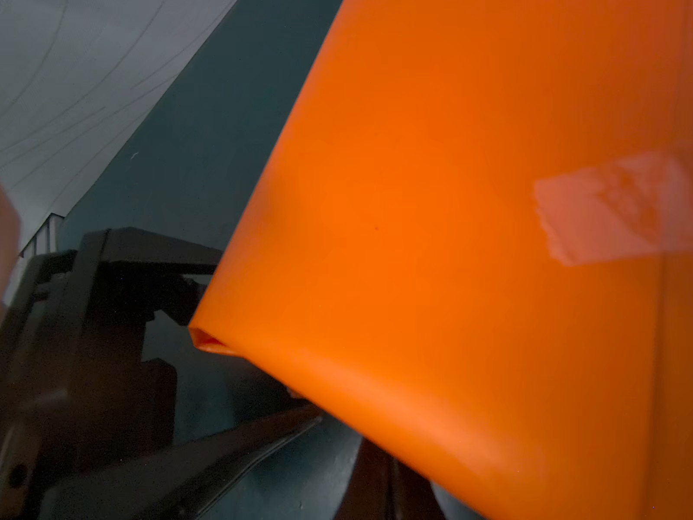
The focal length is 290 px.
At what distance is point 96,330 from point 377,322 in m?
0.119

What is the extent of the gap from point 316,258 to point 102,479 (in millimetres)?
89

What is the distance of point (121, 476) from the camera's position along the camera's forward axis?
0.101 metres

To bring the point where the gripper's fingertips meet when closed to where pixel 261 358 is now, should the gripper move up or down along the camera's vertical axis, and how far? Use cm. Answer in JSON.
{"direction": "up", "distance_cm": 2.0}

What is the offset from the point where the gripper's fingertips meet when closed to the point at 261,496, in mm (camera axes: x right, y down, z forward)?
(-55, 69, 69)

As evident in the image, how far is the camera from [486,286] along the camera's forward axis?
6.3 cm

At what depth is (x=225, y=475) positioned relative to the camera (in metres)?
0.123

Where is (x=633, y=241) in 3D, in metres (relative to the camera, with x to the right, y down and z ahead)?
(0.058, -0.003, 0.051)

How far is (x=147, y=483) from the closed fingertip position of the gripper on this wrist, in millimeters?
75

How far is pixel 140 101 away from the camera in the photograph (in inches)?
18.69

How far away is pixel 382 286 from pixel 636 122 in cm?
6.8

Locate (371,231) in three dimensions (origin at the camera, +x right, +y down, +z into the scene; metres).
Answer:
(0.008, -0.008, 0.082)

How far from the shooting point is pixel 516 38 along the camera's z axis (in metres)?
0.076

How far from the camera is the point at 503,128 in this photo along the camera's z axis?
7.0 cm

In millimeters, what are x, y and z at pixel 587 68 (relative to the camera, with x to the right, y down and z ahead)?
(60, -44, 63)

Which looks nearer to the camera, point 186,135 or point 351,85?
point 351,85

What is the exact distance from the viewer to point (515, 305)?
2.35 inches

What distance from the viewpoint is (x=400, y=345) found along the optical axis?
0.233 feet

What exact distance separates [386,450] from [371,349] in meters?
0.023

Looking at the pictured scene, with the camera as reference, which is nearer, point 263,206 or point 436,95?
point 436,95

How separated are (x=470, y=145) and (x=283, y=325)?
2.80 inches

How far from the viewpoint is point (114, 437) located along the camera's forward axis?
0.431 feet

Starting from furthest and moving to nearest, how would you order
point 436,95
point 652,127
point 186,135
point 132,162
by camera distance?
point 132,162
point 186,135
point 436,95
point 652,127

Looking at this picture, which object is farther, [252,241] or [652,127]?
[252,241]

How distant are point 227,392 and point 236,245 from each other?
0.125 m

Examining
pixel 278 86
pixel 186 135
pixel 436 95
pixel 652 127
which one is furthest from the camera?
pixel 186 135

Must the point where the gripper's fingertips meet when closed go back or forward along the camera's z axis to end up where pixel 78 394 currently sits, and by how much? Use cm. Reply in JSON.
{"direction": "forward", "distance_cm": 2.0}
